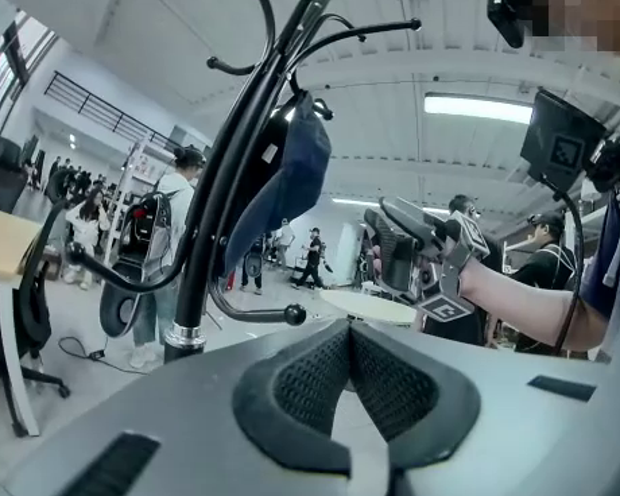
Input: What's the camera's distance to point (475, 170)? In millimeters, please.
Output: Approx. 2317 mm.
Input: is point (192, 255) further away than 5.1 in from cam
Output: Yes.
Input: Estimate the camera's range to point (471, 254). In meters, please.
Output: Approx. 0.220 m.
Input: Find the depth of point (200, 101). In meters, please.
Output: Approx. 2.549 m.
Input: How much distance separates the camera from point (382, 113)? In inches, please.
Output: Approx. 78.7 in.
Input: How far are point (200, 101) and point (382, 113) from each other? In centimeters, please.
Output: Approx. 269.9 cm.
